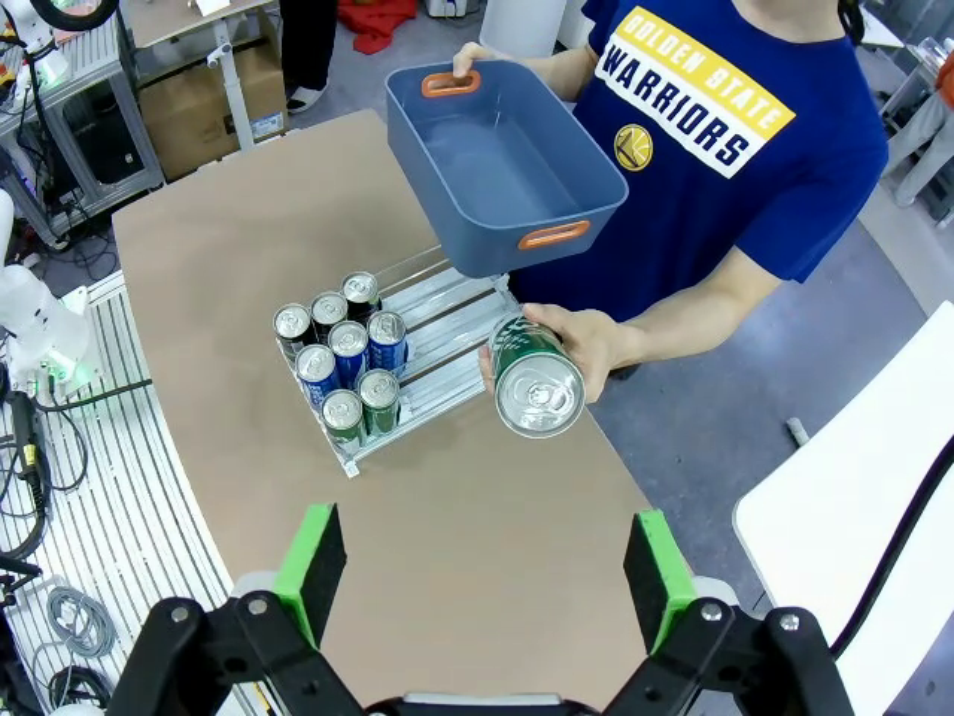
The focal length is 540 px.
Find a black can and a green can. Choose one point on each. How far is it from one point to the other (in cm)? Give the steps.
Black can: at (359, 287), depth ≈ 72.8 cm
Green can: at (379, 388), depth ≈ 65.8 cm
Gap across the image ≈ 14.4 cm
Depth gap = 72.8 − 65.8 = 7.0 cm
Total distance = √(gap across the image² + depth gap²) = √(14.4² + 7.0²) = 16.0 cm
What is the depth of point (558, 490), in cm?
77.7
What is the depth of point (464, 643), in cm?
67.5
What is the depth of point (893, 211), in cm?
259.4
